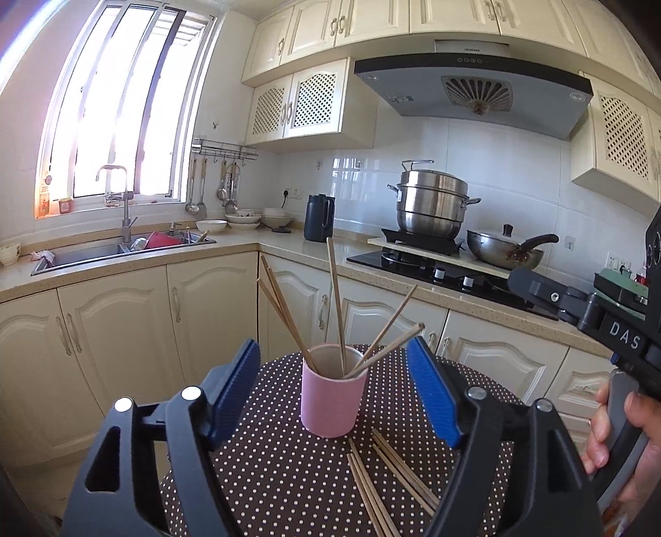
- Which is further off, the spot at (473, 291) or the spot at (393, 160)? Format: JSON
- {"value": "spot at (393, 160)"}
- Which is further off, the spot at (434, 155) or the spot at (439, 450)? Format: JSON
- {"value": "spot at (434, 155)"}
- Which is further off, the spot at (497, 115) or the spot at (156, 186)? Format: JSON
- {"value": "spot at (156, 186)"}
- Is it more than 5.3 inches from the camera to the spot at (346, 421)? Format: JSON
- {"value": true}
- How far apart are the spot at (497, 115) and the spot at (156, 186) in real space, point to point (inches)? Format: JSON
- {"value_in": 70.7}
